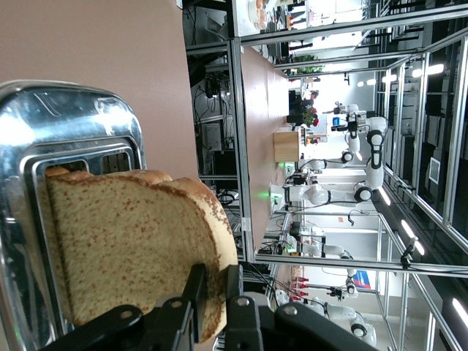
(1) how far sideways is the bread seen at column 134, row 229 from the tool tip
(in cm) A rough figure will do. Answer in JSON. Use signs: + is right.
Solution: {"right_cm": -5}
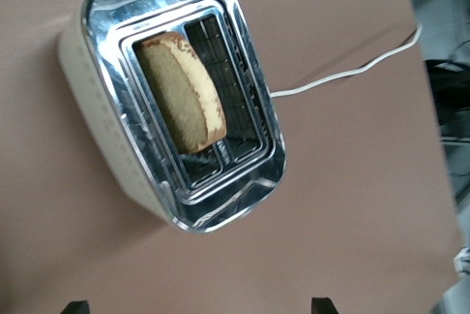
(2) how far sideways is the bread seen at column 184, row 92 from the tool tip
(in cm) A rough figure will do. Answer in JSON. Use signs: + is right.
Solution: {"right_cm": -2}
